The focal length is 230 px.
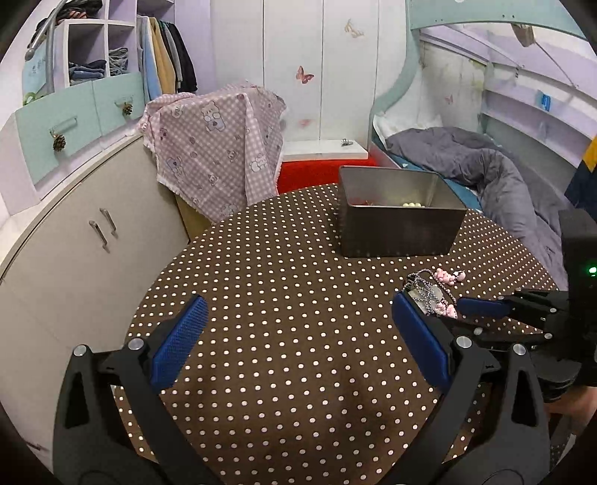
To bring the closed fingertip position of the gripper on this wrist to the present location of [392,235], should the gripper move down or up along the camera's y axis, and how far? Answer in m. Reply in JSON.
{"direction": "up", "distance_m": 0.030}

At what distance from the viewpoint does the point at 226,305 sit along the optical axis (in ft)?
0.67

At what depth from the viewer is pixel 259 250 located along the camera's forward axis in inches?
10.37

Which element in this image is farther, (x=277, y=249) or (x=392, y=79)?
(x=392, y=79)

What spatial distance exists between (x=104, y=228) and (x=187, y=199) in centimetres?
48.9

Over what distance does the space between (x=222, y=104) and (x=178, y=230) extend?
0.68 m

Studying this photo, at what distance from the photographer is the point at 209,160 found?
2.951 feet

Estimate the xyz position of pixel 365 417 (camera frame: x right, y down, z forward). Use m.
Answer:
(0.047, 0.134, 0.120)

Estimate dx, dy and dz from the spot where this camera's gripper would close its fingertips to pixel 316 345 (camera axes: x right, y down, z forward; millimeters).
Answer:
(14, 59, 42)

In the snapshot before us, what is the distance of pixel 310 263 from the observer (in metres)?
0.24

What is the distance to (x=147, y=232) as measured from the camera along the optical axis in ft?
2.62

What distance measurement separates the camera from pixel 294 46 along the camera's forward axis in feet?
3.83

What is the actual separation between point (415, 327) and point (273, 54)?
5.460ft

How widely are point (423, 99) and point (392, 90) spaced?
294 millimetres

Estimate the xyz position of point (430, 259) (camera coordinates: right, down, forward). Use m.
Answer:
(0.155, 0.034, 0.241)

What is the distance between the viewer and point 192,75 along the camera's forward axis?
1.08 m

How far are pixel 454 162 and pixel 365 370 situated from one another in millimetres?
1228

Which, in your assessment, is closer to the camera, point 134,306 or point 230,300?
point 230,300

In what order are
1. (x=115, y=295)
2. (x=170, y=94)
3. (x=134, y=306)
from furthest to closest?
(x=170, y=94) > (x=134, y=306) > (x=115, y=295)

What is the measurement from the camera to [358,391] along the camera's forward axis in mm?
138

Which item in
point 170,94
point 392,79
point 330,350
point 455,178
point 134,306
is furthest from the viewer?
point 392,79

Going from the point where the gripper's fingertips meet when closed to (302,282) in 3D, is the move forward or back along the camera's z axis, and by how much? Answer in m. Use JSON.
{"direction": "forward", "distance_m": 0.095}

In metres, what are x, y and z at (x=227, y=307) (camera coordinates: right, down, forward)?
(-0.069, 0.073, 0.202)

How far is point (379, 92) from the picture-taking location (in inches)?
55.04

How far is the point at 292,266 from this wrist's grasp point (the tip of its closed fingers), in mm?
113

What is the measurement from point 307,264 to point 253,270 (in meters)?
0.06
